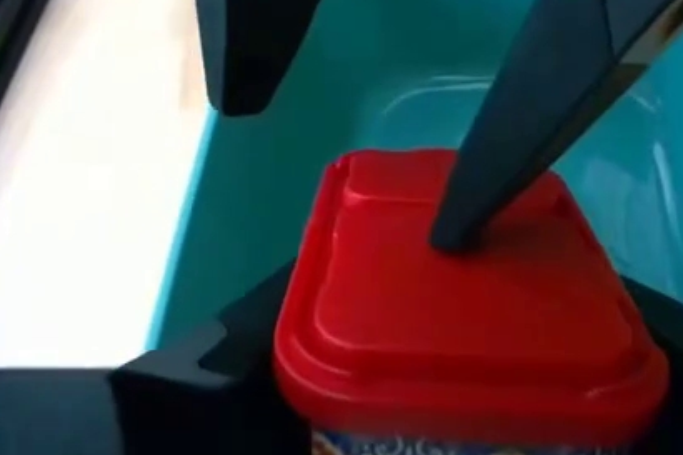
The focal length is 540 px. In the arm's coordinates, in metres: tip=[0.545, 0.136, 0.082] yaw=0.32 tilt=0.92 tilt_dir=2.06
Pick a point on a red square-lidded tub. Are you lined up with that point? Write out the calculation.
Red square-lidded tub: pixel (467, 309)
Spot straight below the gripper: (433, 269)
Offset right in the picture ≈ 0.009 m
Offset up in the picture ≈ -0.021 m
Picture right, in the arm's axes = (cos(yaw), sin(yaw)) = (cos(0.32), sin(0.32)) = (0.949, 0.315)
Picture up, in the arm's axes = (-sin(yaw), cos(yaw)) = (-0.315, 0.949)
Move = offset right * picture right + offset up * picture up = 0.009 * (0.949, 0.315) + (-0.021) * (-0.315, 0.949) = (0.015, -0.017) m
Target = tip + move = (0.545, 0.136) + (0.015, -0.017) = (0.560, 0.119) m
Distance to move = sqrt(0.015^2 + (-0.017)^2) = 0.023 m
Lined up (within 0.02 m)? 0.023 >= 0.02, so no
